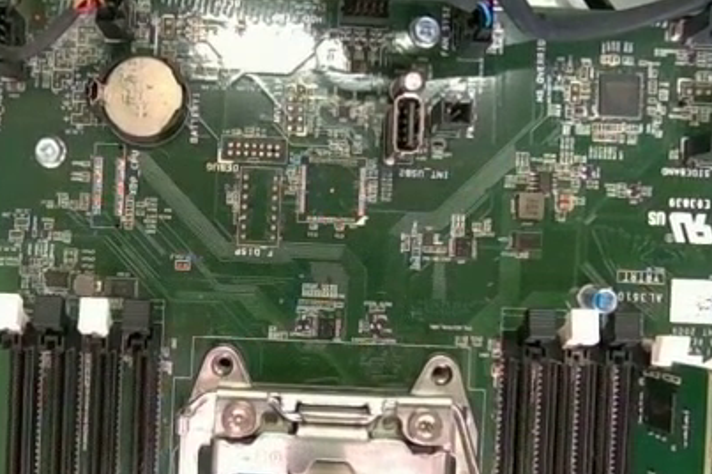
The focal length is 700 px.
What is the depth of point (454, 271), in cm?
18.0
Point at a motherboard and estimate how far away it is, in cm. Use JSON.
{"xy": [380, 266], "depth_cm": 18.0}
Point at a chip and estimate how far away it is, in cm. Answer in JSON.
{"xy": [619, 89], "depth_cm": 18.1}
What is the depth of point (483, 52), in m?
0.181
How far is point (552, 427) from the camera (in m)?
0.177
